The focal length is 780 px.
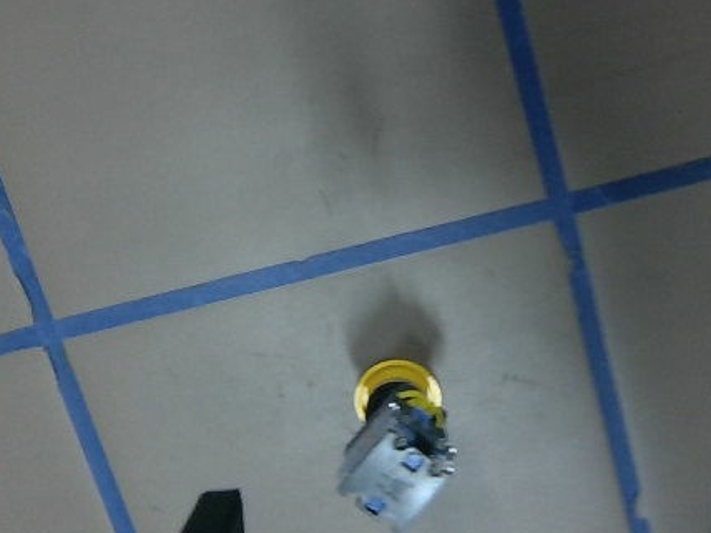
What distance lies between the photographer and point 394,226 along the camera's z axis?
34.1 centimetres

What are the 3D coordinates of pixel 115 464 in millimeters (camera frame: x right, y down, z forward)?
(-114, 94, 388)

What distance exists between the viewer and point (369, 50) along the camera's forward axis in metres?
0.32

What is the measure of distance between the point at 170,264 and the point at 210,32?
0.341ft

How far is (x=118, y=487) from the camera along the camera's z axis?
1.284 ft

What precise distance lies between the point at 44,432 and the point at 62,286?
7.4 cm

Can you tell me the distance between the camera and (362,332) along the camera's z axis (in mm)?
357

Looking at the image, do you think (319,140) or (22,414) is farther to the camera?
(22,414)

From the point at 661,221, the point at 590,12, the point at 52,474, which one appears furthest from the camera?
the point at 52,474

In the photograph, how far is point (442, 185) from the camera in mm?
334

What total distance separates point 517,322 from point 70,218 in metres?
0.20

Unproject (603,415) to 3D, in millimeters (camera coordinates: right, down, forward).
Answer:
(115, 70, 357)

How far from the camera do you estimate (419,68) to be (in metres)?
0.32

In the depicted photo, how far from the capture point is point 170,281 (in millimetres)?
359

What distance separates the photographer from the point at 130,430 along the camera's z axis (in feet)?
1.25

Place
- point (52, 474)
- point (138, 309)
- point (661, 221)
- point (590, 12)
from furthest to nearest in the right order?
point (52, 474)
point (138, 309)
point (661, 221)
point (590, 12)

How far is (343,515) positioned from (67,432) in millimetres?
137

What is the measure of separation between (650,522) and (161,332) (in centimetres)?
24.8

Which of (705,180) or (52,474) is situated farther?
(52,474)

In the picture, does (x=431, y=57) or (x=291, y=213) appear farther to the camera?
(x=291, y=213)

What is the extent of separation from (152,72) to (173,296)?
10.0cm

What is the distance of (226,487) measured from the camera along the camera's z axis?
385 millimetres

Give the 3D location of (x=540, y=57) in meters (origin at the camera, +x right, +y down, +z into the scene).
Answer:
(0.077, -0.087, 0.315)
